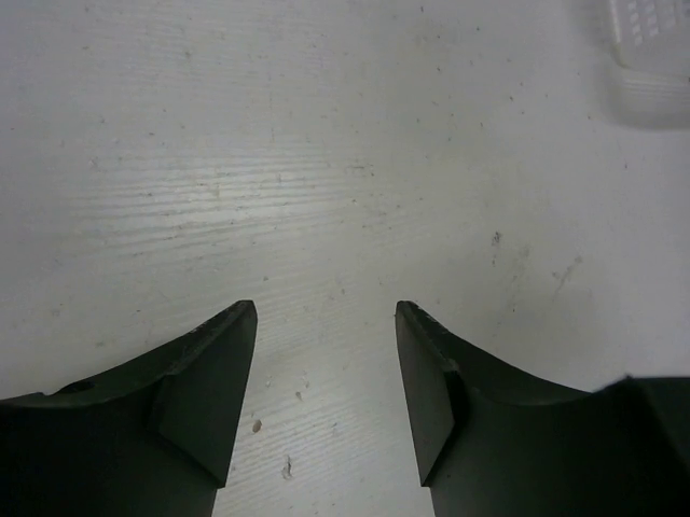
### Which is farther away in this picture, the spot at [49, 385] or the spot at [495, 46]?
the spot at [495, 46]

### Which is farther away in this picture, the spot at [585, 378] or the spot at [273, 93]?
the spot at [585, 378]

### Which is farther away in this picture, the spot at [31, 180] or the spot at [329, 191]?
the spot at [329, 191]

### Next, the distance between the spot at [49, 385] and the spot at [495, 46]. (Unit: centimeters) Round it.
34 cm

